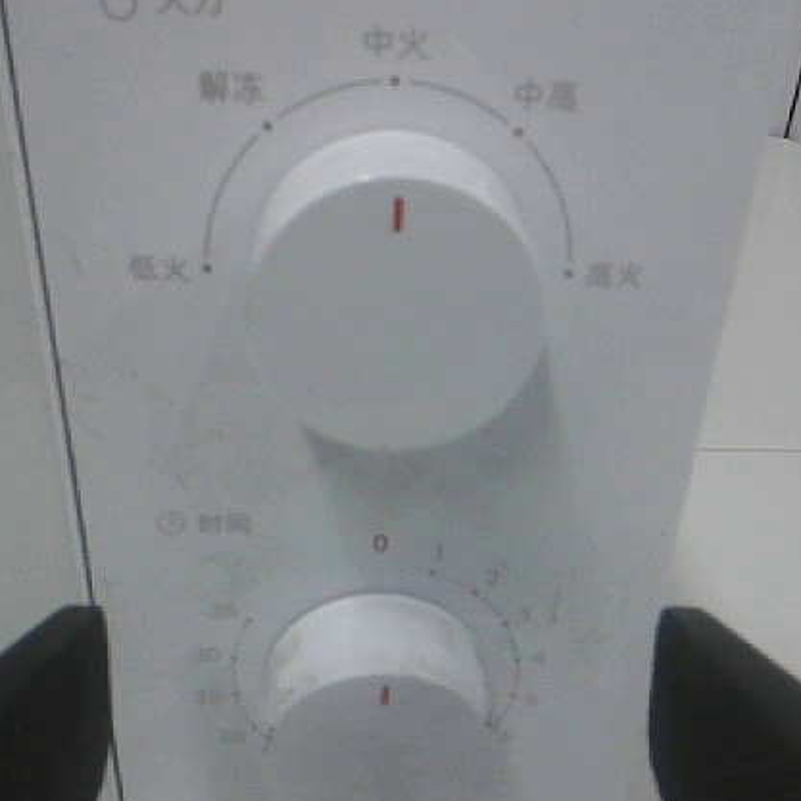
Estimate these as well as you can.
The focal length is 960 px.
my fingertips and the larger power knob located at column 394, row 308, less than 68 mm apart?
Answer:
yes
